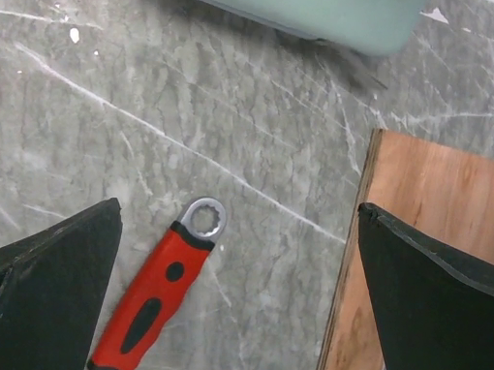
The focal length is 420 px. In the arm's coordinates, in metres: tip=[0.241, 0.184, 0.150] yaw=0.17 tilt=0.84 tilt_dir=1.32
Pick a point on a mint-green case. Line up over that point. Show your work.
Mint-green case: at (346, 1)
Where the gripper would land: (155, 164)
Error right in the picture: about 0.110 m
Error up in the picture: about 0.103 m
Picture right, in the arm's axes = (cos(yaw), sin(yaw)) = (cos(0.17), sin(0.17)) = (0.986, 0.169)
Picture up, in the arm's axes = (-sin(yaw), cos(yaw)) = (-0.169, 0.986)
Move = error right * picture right + error up * picture up = 0.110 * (0.986, 0.169) + 0.103 * (-0.169, 0.986) = (0.091, 0.120) m
Target = tip + move = (0.241, 0.184) + (0.091, 0.120) = (0.332, 0.304) m
Length of the move = sqrt(0.091^2 + 0.120^2) = 0.151 m
Lined up before the move (within 0.02 m)? 0.151 >= 0.02, so no
